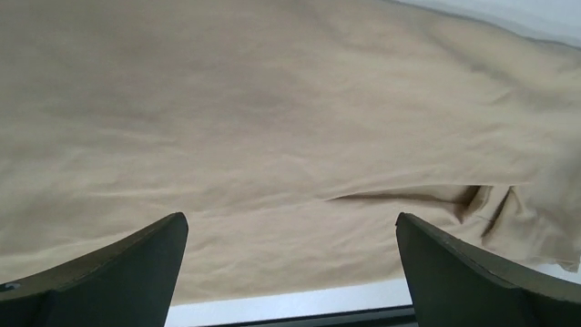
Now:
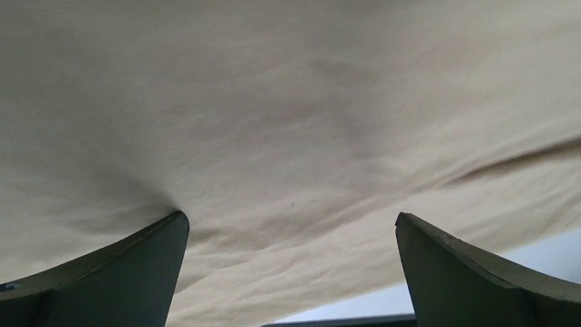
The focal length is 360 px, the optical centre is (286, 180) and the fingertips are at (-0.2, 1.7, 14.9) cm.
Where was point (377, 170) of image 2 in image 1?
[295, 171]
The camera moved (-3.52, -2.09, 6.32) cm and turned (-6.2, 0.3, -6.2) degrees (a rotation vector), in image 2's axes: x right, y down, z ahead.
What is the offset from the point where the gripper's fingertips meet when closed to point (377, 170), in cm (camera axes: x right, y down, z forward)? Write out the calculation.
In image 1: (295, 171)
Lens distortion: small
Corrected for the turn = (295, 171) rotated by (6.2, -0.3, 6.2) degrees = (296, 133)
Shift in x = 296 - 377 = -81 px
Pixels from centre = 296 - 286 = 10 px
Depth = (focal length * move right - pixels from centre * move ahead) / shift = (360 * (-3.52) - 10 * 6.32) / (-81) = (-1267.2 - 63.2) / (-81) = -1330.4 / (-81) = 16.4 cm
Right of the camera = (x - centre x) * depth / focal length = (377 - 286) * 16.4 / 360 = 4.1 cm
Down from the camera = (y - centre y) * depth / focal length = (170 - 180) * 16.4 / 360 = -0.5 cm
From the fingertips = (right, down, depth) - fingertips = (4.1, -0.5, 16.4) - (-0.2, 1.7, 14.9) = (4.3, -2.2, 1.5) cm
If I closed now, would that point be between the fingertips? no
